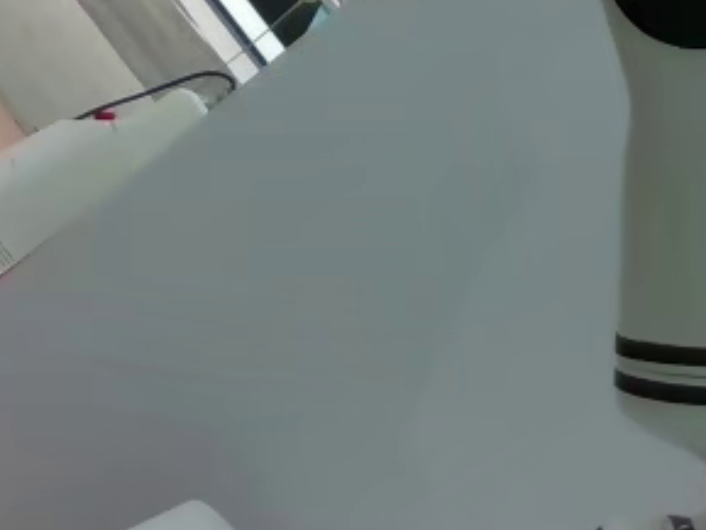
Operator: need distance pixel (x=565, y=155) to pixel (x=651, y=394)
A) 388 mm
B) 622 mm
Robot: A
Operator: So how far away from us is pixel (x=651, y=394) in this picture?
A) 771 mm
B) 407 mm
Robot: B
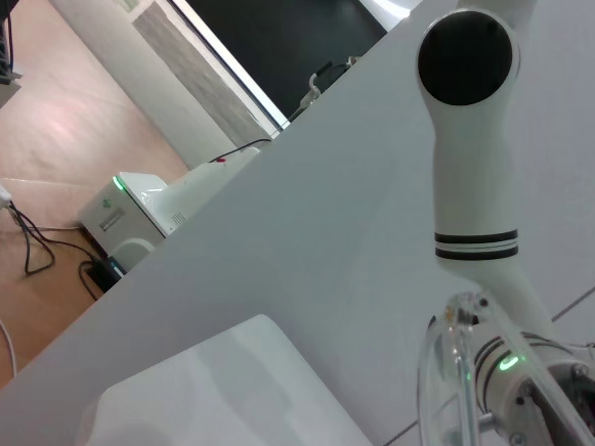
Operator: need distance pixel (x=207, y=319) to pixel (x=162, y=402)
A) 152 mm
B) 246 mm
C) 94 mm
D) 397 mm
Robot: D
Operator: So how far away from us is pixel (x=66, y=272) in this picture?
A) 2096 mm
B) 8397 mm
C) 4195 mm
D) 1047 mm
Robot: A
